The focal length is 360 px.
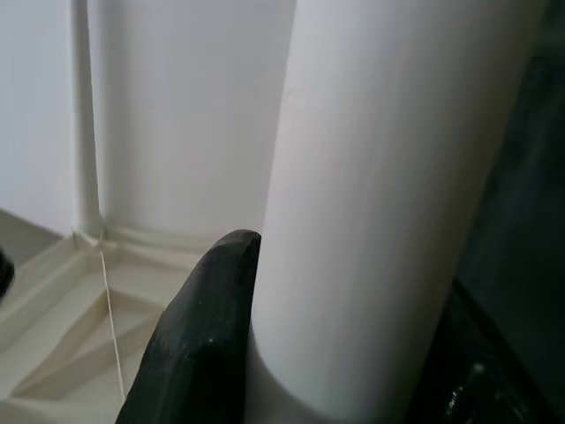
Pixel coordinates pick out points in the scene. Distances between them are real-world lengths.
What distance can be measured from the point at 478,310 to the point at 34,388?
404 millimetres

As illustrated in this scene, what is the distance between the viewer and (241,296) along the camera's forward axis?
61 millimetres

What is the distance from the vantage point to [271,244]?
0.198 ft

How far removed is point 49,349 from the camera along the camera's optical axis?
364 millimetres

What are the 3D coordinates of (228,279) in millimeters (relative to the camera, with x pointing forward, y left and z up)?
(63, 10, -13)

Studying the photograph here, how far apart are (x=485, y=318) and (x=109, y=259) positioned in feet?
1.799

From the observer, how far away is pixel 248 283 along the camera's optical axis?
0.064 m

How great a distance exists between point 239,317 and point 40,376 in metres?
0.388

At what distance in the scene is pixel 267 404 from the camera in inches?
2.28

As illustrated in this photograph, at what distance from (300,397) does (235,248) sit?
29 millimetres

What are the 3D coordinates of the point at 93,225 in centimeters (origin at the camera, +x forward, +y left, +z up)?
(55.6, 29.7, -3.0)

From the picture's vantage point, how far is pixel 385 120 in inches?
2.34

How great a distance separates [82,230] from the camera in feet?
1.793

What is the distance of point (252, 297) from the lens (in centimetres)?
6.4

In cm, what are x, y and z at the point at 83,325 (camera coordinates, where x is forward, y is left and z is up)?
(40.3, 22.6, -13.4)

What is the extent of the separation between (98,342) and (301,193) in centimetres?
42.5

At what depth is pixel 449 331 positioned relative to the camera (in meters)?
0.059

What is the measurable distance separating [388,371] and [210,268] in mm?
35
